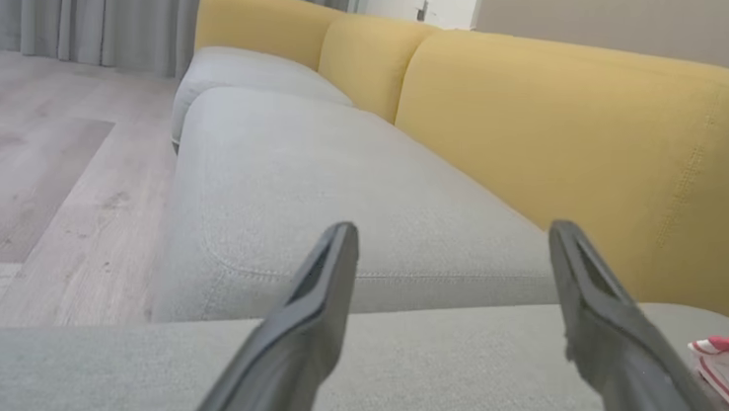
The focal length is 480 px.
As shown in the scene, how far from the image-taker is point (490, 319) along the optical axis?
43.0 cm

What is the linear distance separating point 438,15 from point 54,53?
7.848 feet

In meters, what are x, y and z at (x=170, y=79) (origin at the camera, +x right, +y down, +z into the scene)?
(-1.193, -0.788, 3.219)

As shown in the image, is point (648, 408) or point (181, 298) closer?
point (648, 408)

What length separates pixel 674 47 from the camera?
958mm

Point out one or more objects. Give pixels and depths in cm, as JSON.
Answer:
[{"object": "yellow backrest", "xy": [598, 147], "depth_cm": 75.0}]

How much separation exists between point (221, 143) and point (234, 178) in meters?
0.20

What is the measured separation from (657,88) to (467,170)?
0.52m

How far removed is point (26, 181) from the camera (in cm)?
140.8

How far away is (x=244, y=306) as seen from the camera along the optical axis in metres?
0.50

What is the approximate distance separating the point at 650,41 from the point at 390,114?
86.4cm

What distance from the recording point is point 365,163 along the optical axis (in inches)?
33.38

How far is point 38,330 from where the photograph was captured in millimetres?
331

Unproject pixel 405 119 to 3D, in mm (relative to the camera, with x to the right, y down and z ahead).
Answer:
(132, -276, 1532)

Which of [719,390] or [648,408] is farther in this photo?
[719,390]

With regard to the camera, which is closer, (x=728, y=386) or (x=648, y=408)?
(x=648, y=408)

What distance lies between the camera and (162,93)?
9.290 ft

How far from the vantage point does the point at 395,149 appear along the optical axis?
104.6 centimetres
